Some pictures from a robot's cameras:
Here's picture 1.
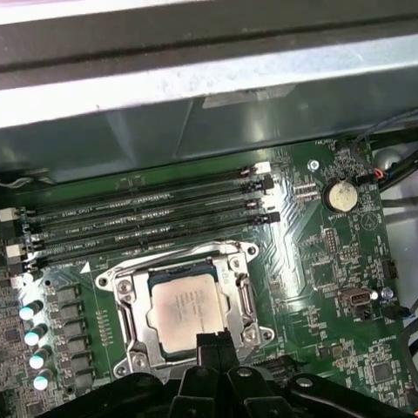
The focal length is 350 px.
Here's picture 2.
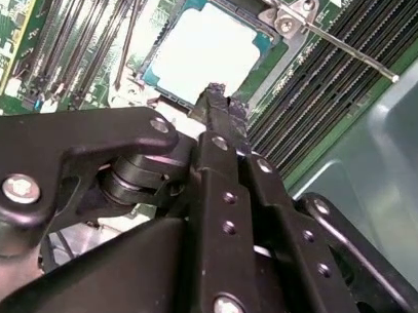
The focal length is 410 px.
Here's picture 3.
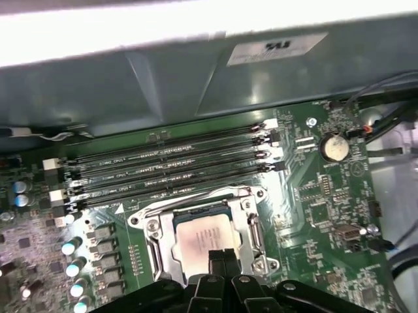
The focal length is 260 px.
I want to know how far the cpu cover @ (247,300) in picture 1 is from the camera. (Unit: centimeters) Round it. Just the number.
21
